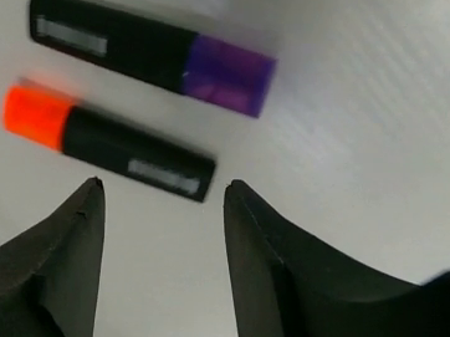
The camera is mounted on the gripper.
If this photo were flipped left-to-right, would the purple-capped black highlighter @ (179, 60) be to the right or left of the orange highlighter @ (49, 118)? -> left
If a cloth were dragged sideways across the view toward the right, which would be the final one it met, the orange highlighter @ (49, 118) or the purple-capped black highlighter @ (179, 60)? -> the purple-capped black highlighter
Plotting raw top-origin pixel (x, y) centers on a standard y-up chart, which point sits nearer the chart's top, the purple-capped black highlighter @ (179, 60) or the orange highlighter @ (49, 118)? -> the orange highlighter
